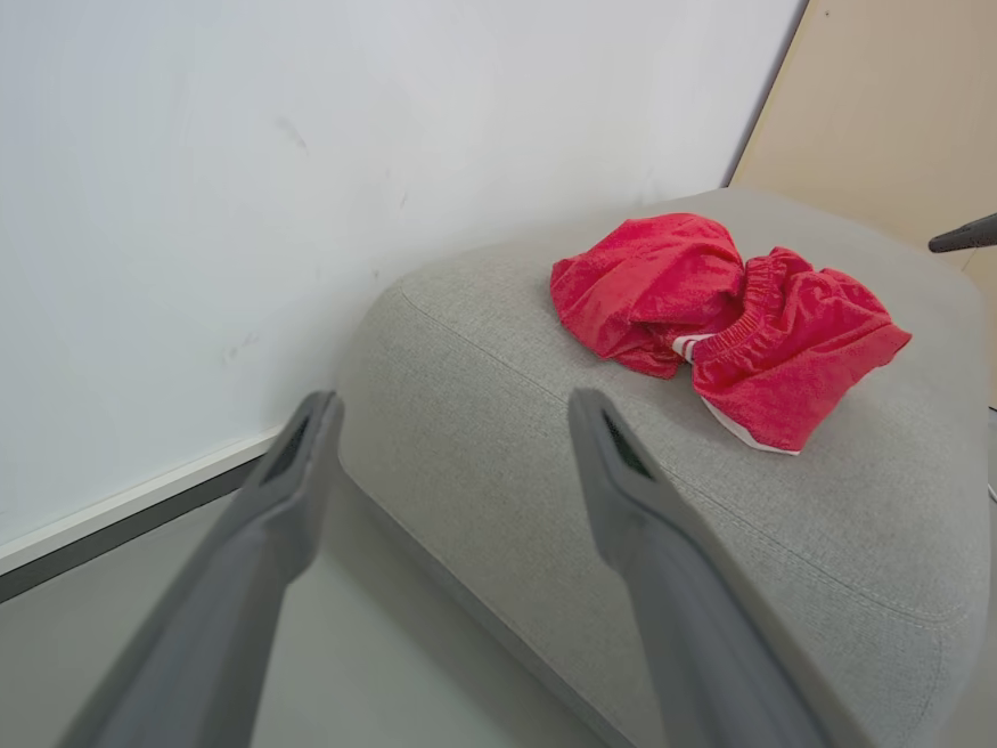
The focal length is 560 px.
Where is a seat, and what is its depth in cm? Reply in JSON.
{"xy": [737, 521], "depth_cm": 36.1}
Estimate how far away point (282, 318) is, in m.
0.62
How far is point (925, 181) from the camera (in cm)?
111.4
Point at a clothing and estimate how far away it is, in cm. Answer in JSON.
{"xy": [713, 315], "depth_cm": 42.5}
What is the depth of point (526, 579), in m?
0.46
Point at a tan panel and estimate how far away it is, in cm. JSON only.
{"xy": [965, 99], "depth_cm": 103.3}
